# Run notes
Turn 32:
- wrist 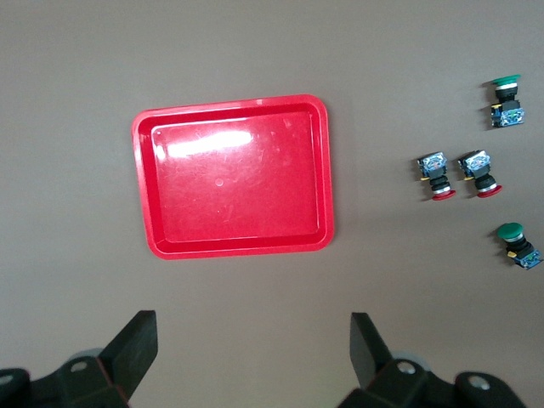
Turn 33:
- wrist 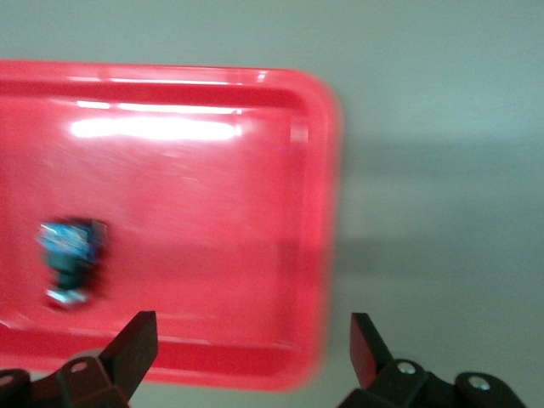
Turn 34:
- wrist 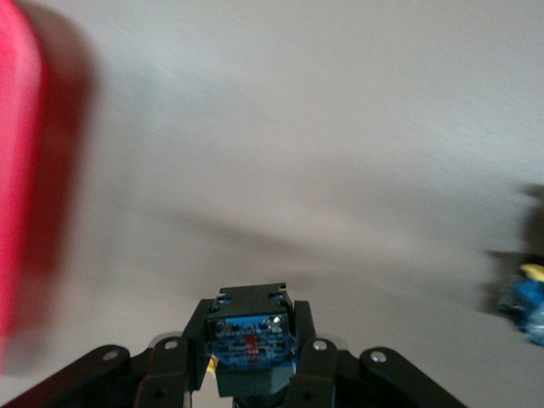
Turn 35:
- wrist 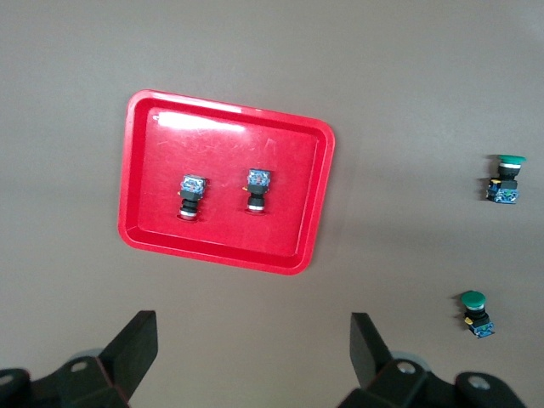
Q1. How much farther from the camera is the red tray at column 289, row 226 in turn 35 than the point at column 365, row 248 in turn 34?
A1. 15.2 inches.

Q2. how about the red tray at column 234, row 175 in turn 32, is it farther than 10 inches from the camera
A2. Yep.

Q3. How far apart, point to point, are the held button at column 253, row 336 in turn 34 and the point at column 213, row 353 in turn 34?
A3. Approximately 0.8 inches.

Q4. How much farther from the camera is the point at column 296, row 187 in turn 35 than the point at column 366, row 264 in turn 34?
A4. 14.6 inches.

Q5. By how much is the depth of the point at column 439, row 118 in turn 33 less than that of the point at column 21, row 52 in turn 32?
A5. 12.4 inches.

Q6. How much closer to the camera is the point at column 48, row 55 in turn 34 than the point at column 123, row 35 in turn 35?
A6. 12.9 inches.

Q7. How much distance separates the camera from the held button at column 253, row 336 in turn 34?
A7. Approximately 5.2 inches.

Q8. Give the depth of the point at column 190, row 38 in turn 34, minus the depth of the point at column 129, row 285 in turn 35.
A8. -16.9 inches.

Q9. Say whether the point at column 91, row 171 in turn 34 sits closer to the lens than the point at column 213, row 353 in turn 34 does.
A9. Nope.

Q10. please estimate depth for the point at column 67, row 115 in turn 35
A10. Approximately 21.6 inches.

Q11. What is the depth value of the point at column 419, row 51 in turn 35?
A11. Approximately 20.5 inches.

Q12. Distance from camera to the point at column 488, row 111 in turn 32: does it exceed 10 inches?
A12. Yep.

